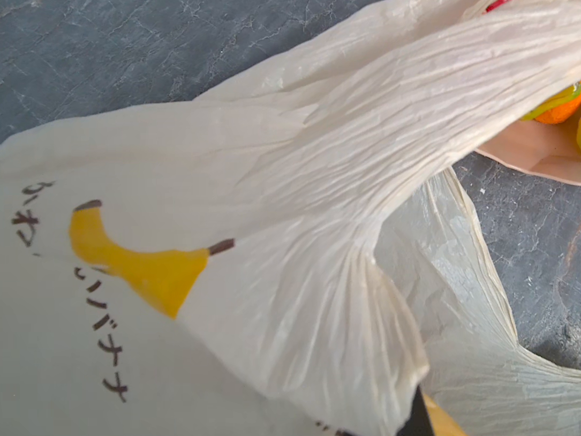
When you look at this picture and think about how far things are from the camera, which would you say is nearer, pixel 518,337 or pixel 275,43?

pixel 518,337

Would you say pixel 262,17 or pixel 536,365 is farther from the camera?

pixel 262,17

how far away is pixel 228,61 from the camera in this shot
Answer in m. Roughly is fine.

0.35

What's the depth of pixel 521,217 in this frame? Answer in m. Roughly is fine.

0.27

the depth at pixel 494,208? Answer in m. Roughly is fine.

0.28

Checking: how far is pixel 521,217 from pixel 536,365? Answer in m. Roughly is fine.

0.11

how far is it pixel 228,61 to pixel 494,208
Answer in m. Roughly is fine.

0.27

